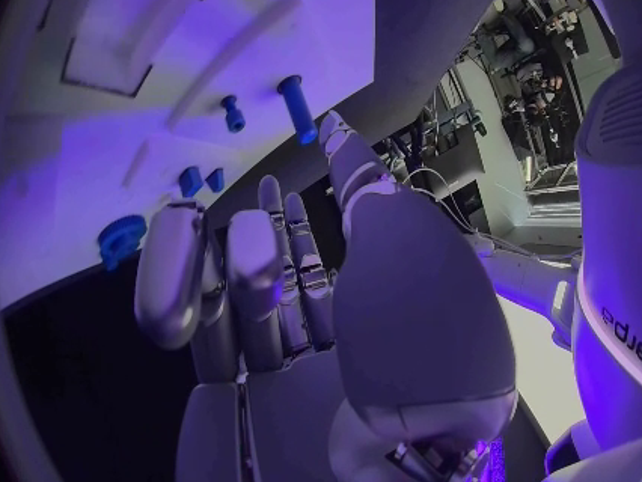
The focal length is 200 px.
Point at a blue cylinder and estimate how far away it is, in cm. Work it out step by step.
Pixel: (293, 94)
Edges: (287, 78), (307, 143)
Apparent size = sqrt((307 - 287)^2 + (143 - 78)^2) = 68 px
Physical size: about 4.7 cm
Distance = focal length * physical size / apparent size = 200 * 4.7 / 68 = 13.8 cm
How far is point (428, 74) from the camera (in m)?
0.30
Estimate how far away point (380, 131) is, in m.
0.54
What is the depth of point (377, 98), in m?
0.31
